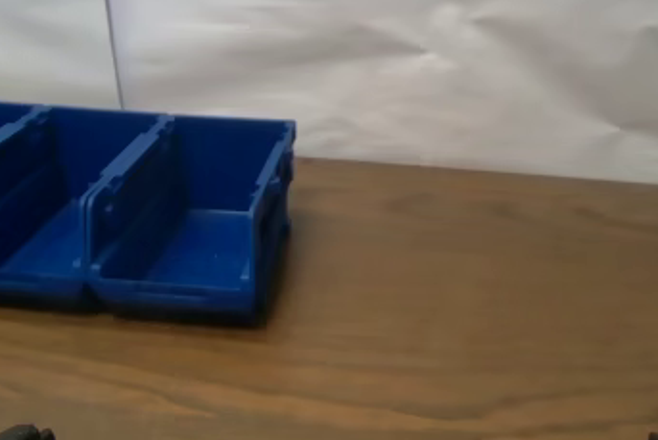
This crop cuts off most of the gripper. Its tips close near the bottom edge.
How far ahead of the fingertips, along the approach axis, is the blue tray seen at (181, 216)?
~14.2 in

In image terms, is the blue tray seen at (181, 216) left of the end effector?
yes

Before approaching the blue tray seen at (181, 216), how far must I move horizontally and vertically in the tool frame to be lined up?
left by 5.6 in, then down by 5.5 in

